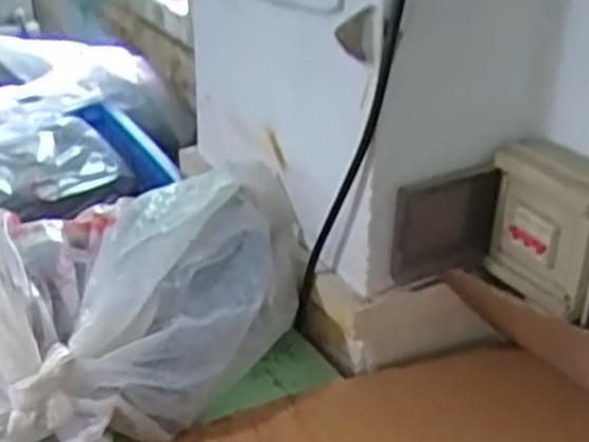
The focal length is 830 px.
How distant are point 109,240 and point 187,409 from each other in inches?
8.04

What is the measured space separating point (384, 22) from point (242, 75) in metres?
0.335

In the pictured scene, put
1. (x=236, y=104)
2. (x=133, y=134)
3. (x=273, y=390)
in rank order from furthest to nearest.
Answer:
(x=133, y=134)
(x=236, y=104)
(x=273, y=390)

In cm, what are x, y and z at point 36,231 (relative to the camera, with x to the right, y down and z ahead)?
(-28.0, 1.1, 89.4)

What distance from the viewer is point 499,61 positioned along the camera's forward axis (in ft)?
2.672

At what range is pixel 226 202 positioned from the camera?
0.890 meters

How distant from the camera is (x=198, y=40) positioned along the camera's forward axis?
3.511ft

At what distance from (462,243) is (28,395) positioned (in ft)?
1.533

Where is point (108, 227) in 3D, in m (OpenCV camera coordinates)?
(-0.205, 0.008, 0.907)

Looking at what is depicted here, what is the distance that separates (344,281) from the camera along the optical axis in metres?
0.891

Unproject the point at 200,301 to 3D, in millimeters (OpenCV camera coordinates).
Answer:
(-93, 79, 812)

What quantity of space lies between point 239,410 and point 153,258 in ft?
0.589

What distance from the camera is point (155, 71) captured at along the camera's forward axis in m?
1.784

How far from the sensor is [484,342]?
96.8 cm

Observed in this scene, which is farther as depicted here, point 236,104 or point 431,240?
point 236,104

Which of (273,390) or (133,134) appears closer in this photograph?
(273,390)

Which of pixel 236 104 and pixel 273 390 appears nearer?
pixel 273 390

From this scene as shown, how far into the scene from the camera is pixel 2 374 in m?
0.681

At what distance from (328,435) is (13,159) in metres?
0.624

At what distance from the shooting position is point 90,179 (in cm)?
120.5

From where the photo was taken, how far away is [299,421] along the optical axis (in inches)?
32.59

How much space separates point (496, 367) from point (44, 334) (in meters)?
0.483

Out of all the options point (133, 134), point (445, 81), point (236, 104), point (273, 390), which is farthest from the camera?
point (133, 134)
